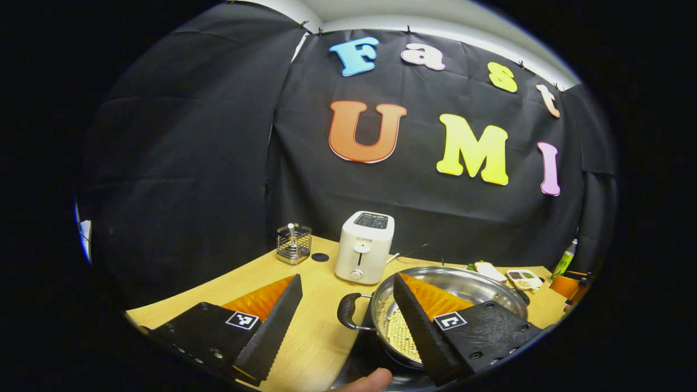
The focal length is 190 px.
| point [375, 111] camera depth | 64.9 centimetres. |
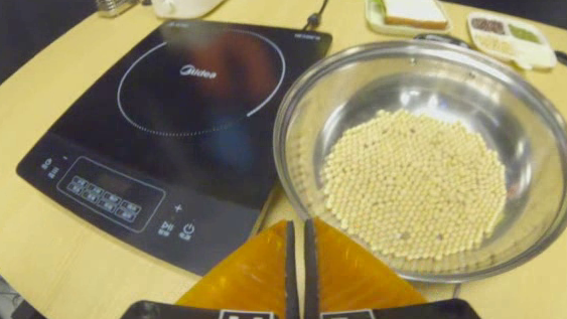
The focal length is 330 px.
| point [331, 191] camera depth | 29.4 centimetres. |
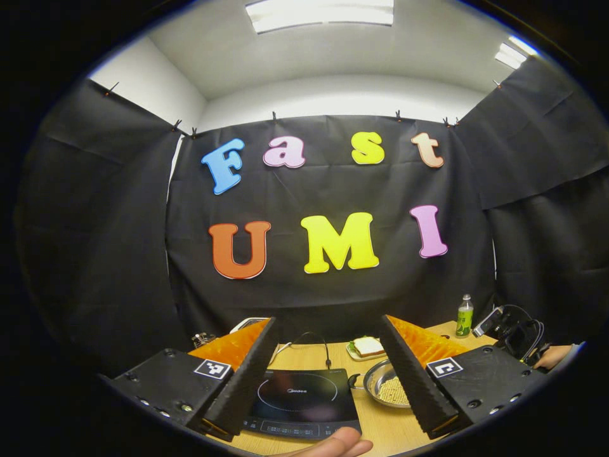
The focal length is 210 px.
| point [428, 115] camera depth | 114.8 centimetres. |
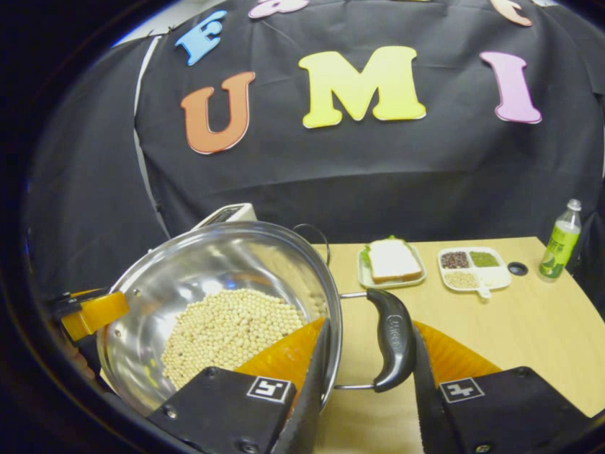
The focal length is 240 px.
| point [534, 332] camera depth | 20.5 centimetres. |
